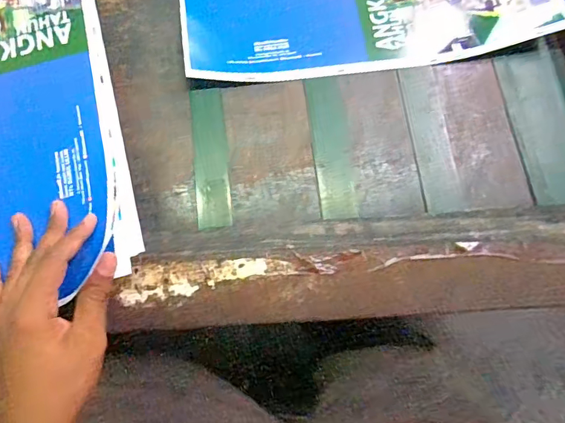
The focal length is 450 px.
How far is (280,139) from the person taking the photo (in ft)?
1.768

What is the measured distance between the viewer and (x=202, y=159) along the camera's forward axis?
0.526m

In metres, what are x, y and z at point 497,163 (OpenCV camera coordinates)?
(0.233, -0.059, 0.553)

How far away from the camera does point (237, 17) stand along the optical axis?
572 millimetres

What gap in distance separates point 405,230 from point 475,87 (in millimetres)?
202

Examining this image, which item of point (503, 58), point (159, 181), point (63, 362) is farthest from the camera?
point (503, 58)

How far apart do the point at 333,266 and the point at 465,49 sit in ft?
1.018

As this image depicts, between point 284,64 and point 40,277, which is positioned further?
point 284,64

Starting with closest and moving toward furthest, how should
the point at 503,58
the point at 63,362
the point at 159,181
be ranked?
the point at 63,362
the point at 159,181
the point at 503,58

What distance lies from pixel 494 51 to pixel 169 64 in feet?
1.294

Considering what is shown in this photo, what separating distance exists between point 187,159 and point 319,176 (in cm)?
15.7

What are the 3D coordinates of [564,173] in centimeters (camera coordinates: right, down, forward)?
(29.6, -4.7, 55.0)

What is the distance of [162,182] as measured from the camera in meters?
0.525

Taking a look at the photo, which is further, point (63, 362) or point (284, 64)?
point (284, 64)

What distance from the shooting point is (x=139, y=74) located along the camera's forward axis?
1.759ft

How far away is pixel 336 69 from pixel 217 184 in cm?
20.7

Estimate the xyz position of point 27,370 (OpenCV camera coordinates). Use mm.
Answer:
(-169, 105, 282)

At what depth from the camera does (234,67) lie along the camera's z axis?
0.548 metres

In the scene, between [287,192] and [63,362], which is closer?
[63,362]

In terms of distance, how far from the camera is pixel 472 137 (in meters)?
0.557

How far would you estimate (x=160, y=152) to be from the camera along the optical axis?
52.7 cm

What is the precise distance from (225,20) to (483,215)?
382mm

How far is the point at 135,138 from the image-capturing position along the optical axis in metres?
0.525
